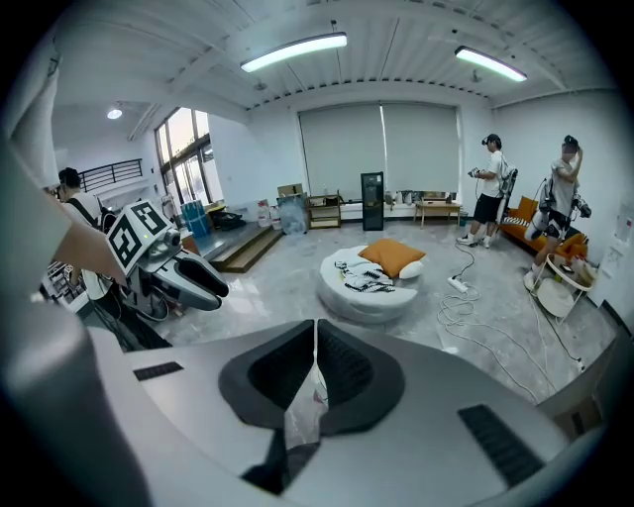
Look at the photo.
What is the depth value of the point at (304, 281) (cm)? Around 167.1 cm.
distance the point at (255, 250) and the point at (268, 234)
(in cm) About 73.6 cm apart.
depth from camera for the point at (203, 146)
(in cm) Roughly 345.4 cm from the viewpoint.
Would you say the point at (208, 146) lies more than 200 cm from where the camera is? Yes
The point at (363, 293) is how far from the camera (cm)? The camera is 101.9 cm from the point at (363, 293).
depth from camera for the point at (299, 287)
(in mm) About 1585 mm.
